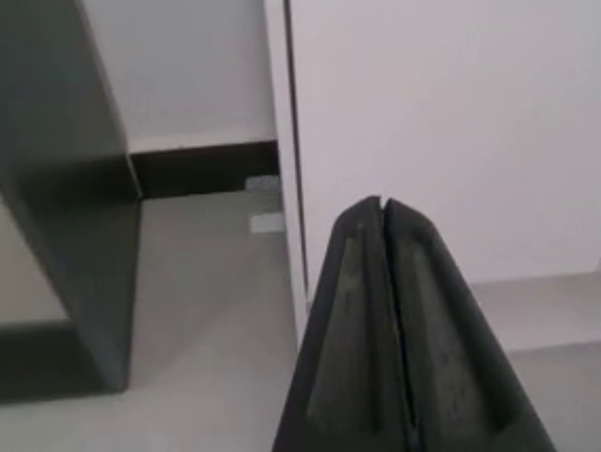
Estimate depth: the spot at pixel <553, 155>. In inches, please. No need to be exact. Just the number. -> 17
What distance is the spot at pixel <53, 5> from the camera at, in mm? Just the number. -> 536
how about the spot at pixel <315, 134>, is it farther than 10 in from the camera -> Yes.
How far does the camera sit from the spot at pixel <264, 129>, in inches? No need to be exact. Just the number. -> 29
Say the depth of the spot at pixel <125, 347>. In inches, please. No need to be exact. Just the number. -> 25
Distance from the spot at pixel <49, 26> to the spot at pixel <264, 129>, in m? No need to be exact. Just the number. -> 0.26
